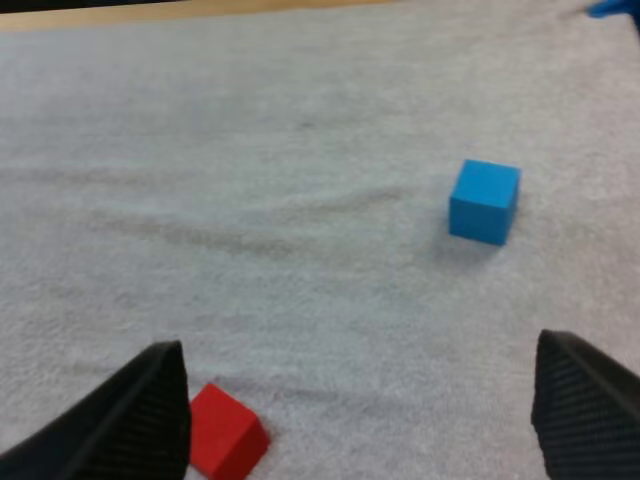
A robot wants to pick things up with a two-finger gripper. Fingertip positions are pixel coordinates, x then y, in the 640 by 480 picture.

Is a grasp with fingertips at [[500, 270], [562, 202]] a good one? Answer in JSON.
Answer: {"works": false, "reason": "slips"}

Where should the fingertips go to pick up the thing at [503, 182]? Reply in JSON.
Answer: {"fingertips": [[441, 202], [526, 221]]}

